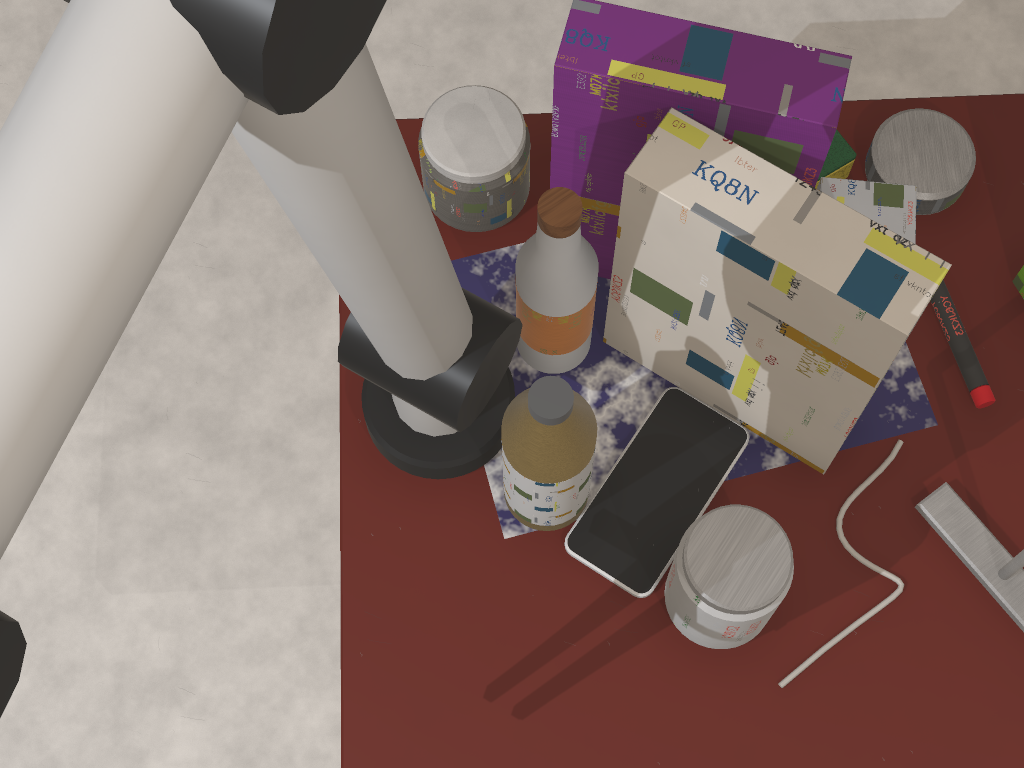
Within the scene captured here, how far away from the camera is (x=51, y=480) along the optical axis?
1998 millimetres

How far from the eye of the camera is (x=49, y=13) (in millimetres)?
2248

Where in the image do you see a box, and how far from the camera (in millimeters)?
(759, 289), 1010 millimeters

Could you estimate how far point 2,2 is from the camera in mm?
2255

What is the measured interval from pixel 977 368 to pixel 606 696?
1.281 ft

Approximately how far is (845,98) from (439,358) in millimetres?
1335

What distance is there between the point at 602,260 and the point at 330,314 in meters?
0.895

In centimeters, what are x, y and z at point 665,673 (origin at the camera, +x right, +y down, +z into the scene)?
(11.4, 21.5, 115.6)

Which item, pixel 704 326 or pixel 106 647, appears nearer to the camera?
pixel 704 326

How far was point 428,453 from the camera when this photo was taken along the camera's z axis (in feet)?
3.874

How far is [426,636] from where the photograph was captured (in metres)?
1.167

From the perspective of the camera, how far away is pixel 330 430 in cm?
201.9

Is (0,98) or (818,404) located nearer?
(818,404)

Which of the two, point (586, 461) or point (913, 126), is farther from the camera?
point (913, 126)

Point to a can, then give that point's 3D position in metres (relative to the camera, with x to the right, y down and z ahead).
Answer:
(923, 157), at (0.336, -0.185, 1.268)

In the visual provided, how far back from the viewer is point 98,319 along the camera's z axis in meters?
0.540

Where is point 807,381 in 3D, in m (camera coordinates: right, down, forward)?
(0.206, -0.002, 1.084)

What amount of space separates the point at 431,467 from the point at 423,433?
27 mm

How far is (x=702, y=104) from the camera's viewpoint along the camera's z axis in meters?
0.991
